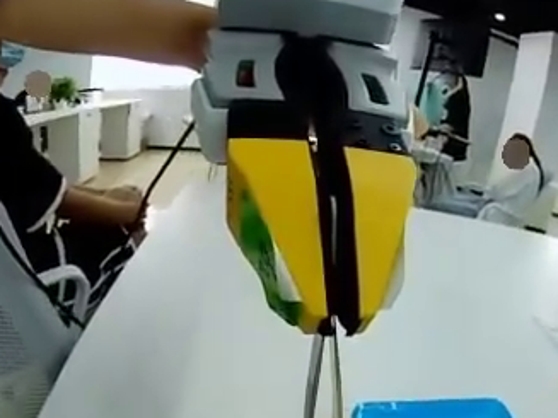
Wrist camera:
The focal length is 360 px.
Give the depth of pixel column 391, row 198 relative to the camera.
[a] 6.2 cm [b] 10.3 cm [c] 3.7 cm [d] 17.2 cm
b
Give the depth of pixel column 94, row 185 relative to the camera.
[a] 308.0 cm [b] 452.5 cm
a
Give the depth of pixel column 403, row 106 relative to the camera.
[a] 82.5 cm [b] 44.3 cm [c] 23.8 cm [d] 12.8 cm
d
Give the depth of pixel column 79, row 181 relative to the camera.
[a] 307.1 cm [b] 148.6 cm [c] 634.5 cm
a
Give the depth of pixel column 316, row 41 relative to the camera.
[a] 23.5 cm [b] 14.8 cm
b
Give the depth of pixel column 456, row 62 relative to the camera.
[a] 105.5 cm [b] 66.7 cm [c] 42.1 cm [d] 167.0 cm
d
